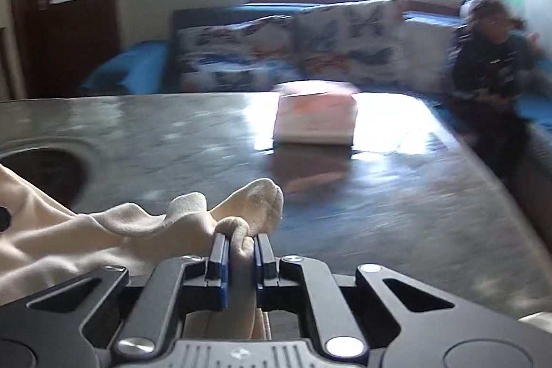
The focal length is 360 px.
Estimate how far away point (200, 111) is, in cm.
56.9
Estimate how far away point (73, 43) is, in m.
2.237
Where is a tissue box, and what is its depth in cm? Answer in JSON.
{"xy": [315, 111], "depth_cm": 44.0}
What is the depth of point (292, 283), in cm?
9.2
